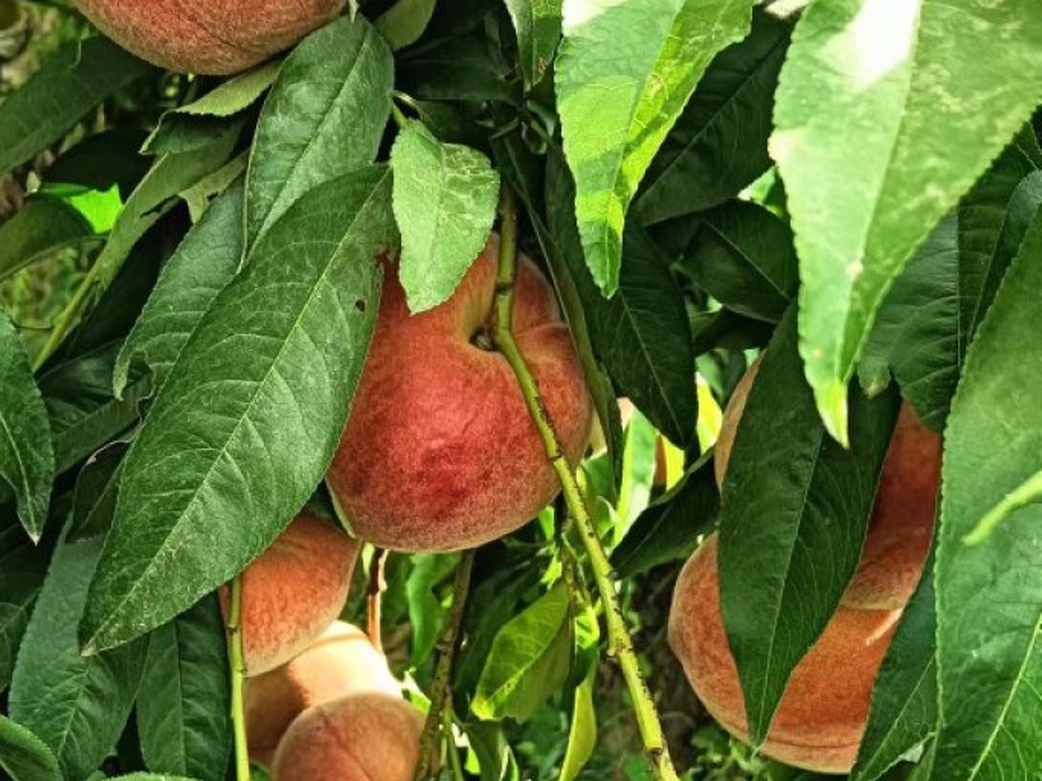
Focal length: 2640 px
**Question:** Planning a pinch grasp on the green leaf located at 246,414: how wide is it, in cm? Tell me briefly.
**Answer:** 4 centimetres or so.

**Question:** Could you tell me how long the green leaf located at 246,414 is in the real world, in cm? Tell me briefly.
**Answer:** Somewhere around 11 centimetres.

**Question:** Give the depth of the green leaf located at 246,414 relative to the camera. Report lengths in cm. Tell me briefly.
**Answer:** I'd estimate 52 centimetres.

